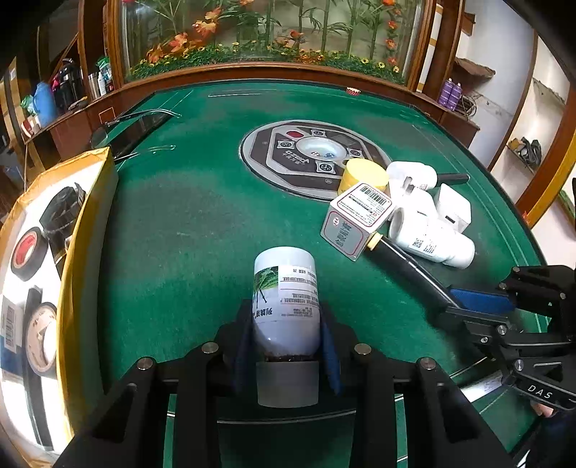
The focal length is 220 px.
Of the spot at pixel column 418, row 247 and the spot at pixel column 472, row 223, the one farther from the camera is the spot at pixel column 472, row 223.
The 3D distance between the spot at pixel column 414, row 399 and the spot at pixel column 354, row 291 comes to 4 inches.
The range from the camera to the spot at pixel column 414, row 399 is 2 inches.
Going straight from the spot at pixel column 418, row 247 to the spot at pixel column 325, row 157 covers 6 inches.
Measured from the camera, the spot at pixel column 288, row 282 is 4 inches away.
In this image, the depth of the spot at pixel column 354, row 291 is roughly 6 inches.
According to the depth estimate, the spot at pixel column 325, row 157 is 9 inches from the camera.
